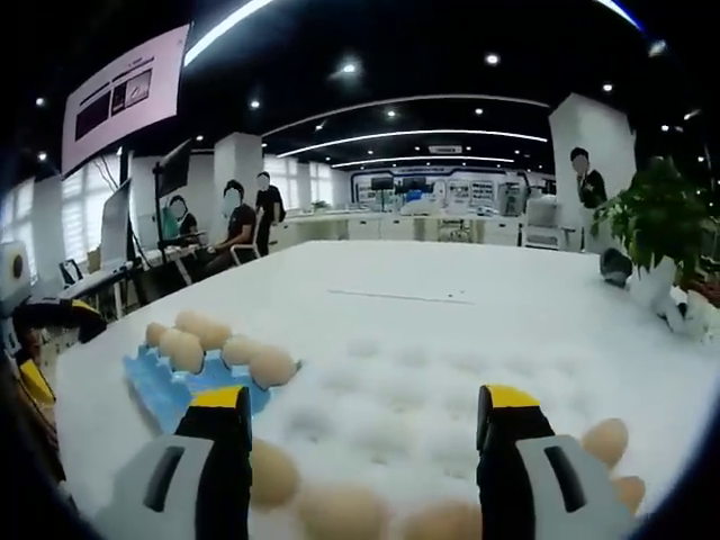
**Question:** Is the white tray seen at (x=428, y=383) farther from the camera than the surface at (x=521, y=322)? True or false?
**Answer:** False.

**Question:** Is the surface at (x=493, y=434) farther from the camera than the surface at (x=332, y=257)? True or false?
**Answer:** False.

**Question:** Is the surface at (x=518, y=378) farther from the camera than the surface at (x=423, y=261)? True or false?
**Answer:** False.

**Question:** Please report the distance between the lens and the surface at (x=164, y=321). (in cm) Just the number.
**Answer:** 35.6

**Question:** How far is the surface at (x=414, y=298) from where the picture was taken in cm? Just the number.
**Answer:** 42.2

